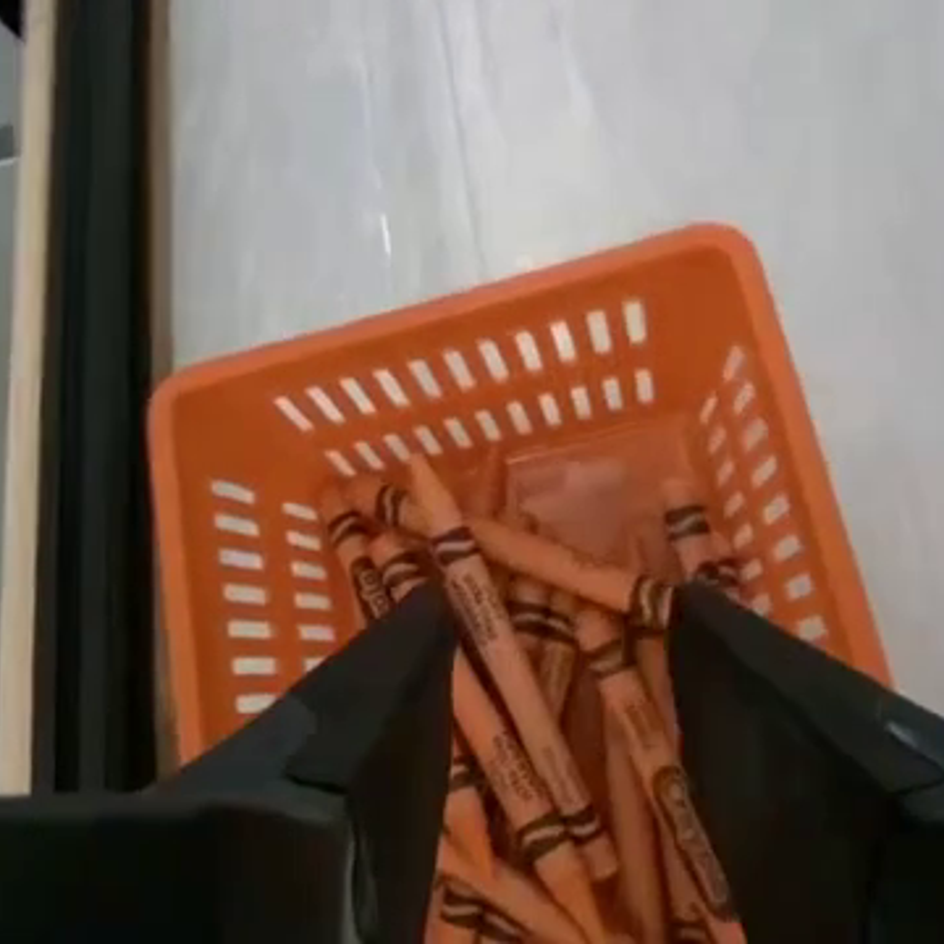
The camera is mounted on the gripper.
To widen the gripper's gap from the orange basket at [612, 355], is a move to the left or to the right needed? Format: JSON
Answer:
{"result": "left"}
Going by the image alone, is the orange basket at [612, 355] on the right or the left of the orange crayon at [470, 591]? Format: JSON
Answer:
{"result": "right"}
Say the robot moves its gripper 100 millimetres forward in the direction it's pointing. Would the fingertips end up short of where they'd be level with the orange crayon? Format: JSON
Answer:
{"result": false}
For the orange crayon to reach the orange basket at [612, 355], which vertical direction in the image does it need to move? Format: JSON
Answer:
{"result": "up"}
